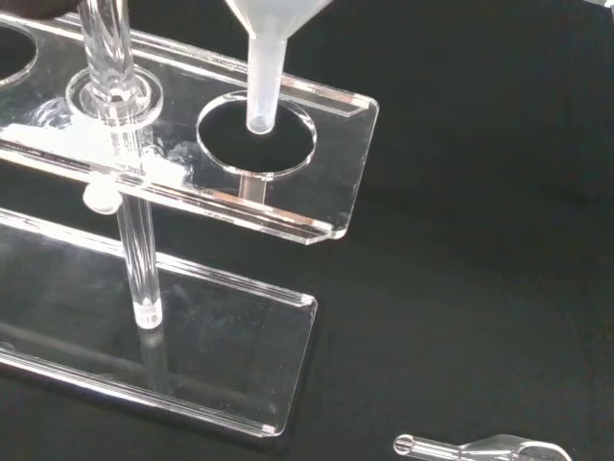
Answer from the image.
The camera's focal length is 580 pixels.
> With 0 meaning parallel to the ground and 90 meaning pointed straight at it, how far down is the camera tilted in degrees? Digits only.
52
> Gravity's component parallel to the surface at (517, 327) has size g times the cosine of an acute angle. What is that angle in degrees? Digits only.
90
